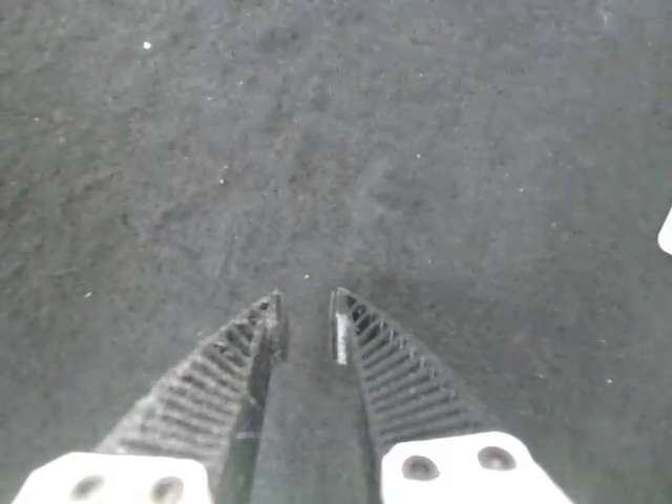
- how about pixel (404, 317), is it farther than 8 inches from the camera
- no
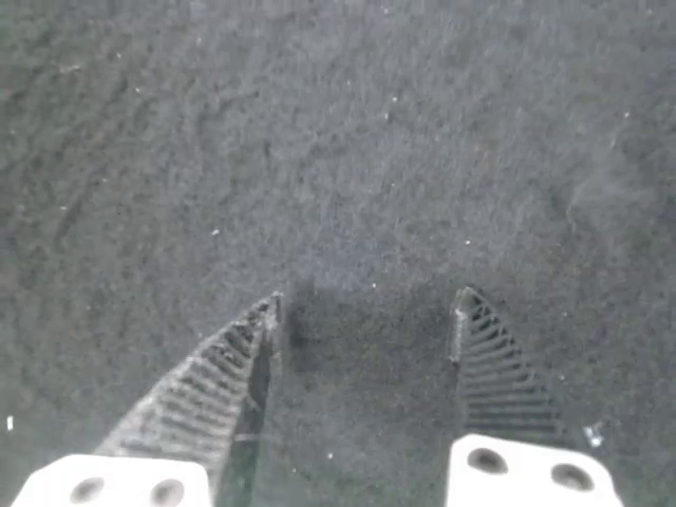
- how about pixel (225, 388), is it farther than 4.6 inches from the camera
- no
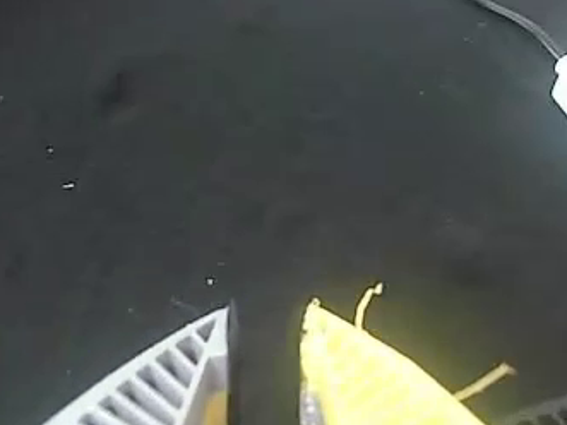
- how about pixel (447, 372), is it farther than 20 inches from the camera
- no
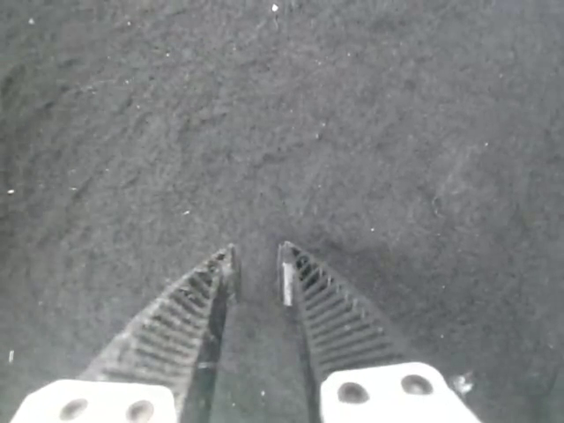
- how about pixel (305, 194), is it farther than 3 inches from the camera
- yes
